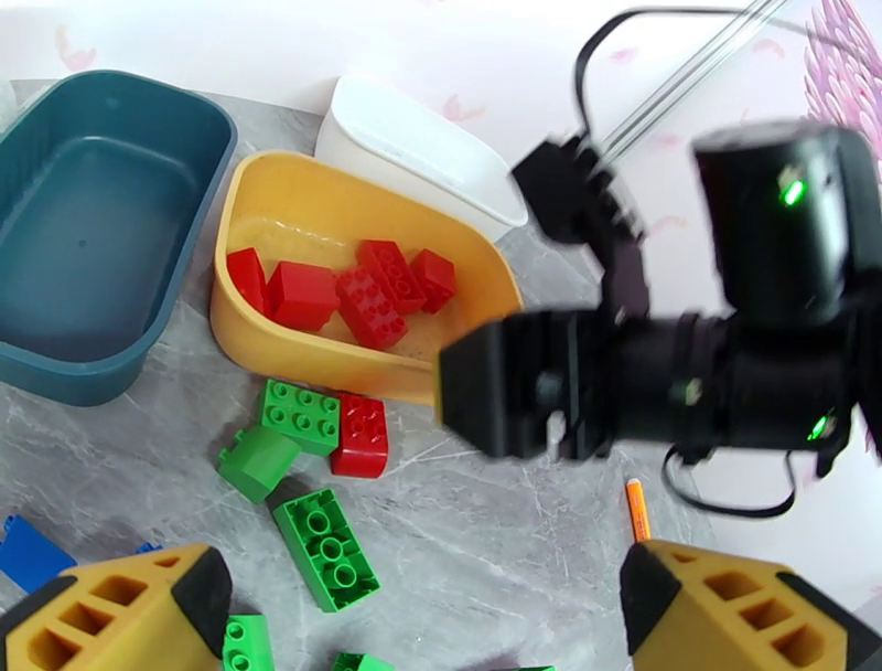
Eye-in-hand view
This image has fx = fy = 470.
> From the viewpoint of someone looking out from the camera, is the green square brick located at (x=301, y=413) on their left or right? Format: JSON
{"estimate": "left"}
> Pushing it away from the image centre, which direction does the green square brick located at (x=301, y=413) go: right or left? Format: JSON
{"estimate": "left"}
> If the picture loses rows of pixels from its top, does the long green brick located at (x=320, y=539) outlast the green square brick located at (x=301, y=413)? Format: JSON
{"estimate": "yes"}
